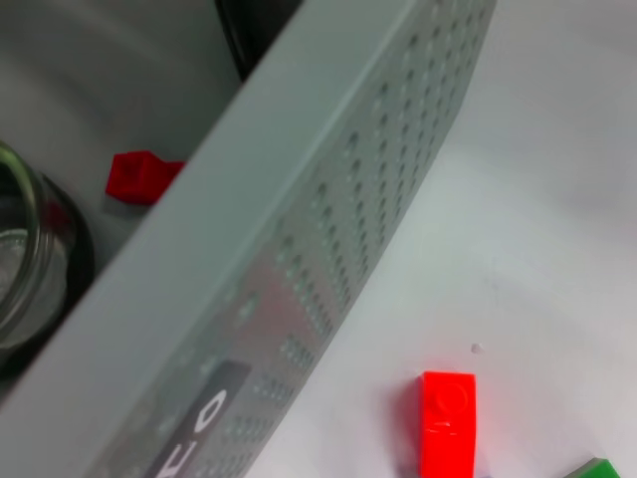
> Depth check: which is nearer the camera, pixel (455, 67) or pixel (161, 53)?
pixel (455, 67)
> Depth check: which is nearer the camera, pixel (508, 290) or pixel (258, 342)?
pixel (258, 342)
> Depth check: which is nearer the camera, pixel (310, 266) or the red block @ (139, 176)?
pixel (310, 266)
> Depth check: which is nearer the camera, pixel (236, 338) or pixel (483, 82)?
pixel (236, 338)
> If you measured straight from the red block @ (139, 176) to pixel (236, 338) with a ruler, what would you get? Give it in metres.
0.134
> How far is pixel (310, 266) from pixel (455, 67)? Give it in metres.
0.072
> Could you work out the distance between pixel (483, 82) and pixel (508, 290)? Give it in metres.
0.078
